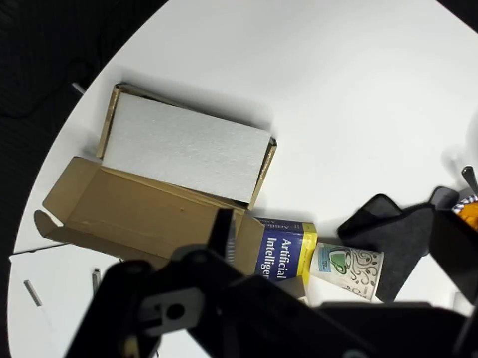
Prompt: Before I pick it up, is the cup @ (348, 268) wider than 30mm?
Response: Yes

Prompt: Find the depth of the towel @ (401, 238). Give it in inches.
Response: Maybe 25.7in.

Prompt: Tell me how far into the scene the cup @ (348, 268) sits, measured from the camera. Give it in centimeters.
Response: That's 61.2cm.

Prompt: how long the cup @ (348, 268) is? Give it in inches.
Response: Around 4.6in, longest side.

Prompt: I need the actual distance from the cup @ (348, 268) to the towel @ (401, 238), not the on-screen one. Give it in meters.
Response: approx 0.120m

